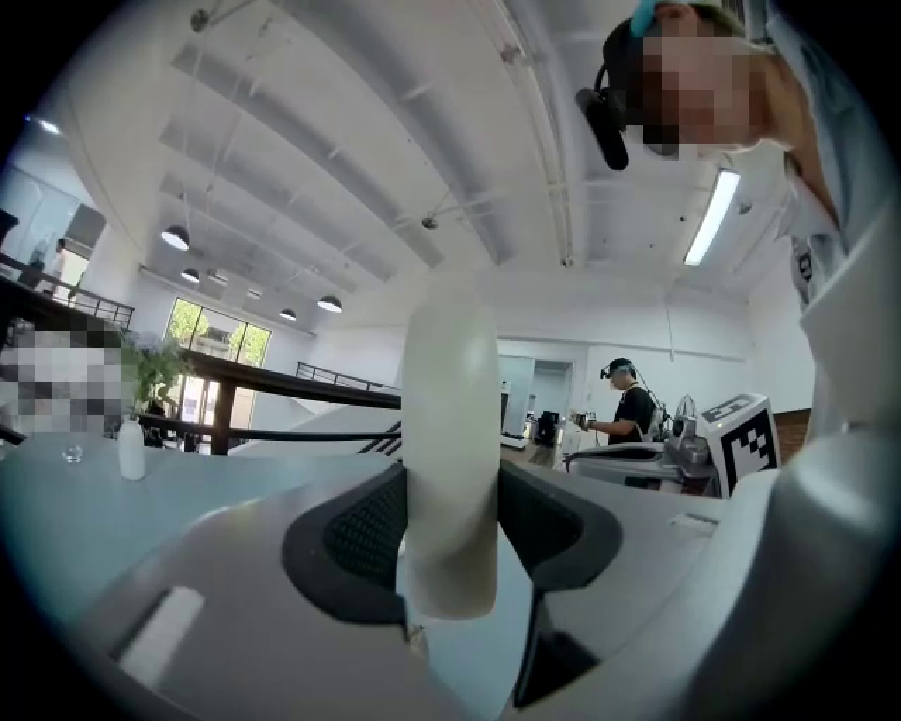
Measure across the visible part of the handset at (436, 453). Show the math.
Actual size ≈ 4.4 cm
Edge pixels: (401, 453), (499, 453)
Size in the image = 499 - 401 = 98 px
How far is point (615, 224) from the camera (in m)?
2.031
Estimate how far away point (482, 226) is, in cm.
282.8
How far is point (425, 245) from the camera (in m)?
3.812
